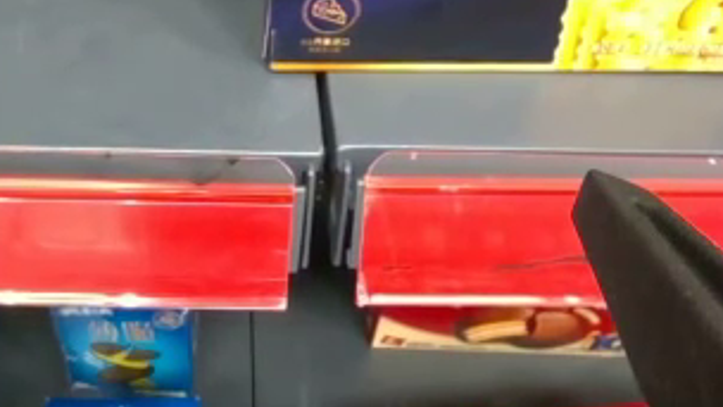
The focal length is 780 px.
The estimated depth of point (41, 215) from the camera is 21.0 cm.
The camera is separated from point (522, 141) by 23.8 cm.
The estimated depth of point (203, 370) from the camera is 60.8 cm.
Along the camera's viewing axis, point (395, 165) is 22.8 cm out.
